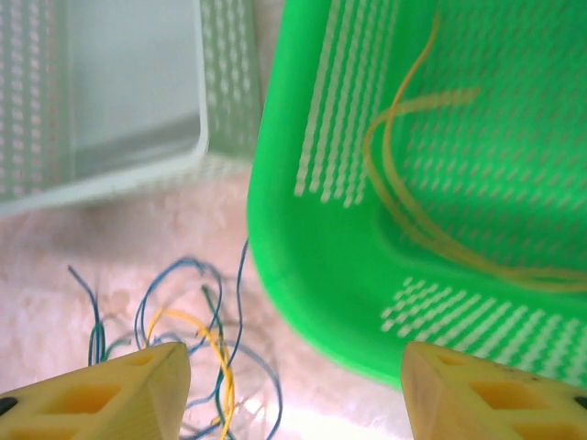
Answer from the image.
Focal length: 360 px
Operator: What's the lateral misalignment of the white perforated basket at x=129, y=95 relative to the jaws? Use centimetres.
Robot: left: 15.8
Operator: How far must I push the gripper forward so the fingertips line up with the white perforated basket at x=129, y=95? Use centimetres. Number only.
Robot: 29.8
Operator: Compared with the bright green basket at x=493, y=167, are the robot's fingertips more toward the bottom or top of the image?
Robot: bottom
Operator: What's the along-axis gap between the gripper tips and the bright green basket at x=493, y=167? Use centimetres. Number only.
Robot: 13.0
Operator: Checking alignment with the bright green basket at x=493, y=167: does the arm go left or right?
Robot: right
